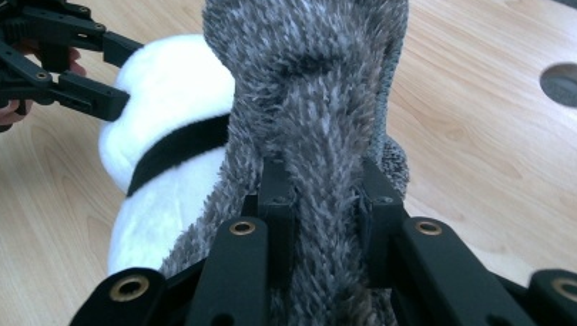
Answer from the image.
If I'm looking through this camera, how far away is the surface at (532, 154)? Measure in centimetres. 24.7 centimetres
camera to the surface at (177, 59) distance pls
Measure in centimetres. 20.8 centimetres
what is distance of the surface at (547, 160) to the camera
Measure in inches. 9.6 inches
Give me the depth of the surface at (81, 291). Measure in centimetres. 25.8 centimetres
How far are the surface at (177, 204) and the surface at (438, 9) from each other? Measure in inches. 13.1 inches
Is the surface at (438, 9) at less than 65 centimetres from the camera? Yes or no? yes
